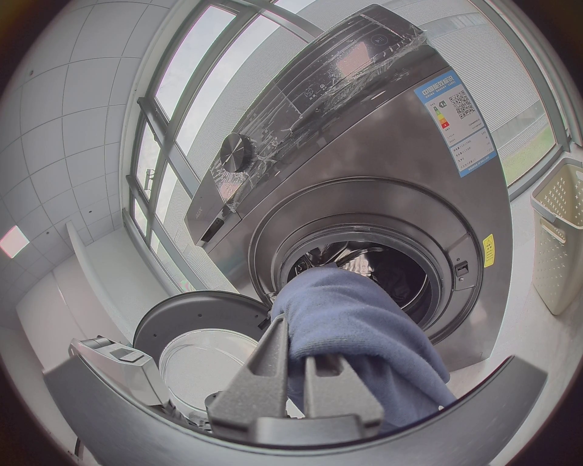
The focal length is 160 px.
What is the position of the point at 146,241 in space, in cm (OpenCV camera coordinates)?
(-331.5, 20.2, 279.0)

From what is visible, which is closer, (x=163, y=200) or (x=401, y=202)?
(x=401, y=202)

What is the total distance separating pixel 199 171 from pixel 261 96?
4.977ft

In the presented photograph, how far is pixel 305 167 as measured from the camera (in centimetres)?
19.1

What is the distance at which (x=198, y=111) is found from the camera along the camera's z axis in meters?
1.05

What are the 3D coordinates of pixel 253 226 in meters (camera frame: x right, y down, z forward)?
(-0.069, -0.010, 0.276)

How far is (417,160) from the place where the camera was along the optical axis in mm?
135

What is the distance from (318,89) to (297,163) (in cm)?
9.2

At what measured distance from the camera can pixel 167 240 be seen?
2220 millimetres

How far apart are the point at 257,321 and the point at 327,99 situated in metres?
0.42

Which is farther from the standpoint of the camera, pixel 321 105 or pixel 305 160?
pixel 305 160

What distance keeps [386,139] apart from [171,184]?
2.15m

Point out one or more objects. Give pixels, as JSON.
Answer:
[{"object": "cream basket", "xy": [559, 235]}]

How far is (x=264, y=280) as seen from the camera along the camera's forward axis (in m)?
0.35

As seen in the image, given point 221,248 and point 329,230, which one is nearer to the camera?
point 329,230

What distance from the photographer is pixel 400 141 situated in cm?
13.4

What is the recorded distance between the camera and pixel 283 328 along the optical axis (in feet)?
0.25

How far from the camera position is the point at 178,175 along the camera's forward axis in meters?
1.25
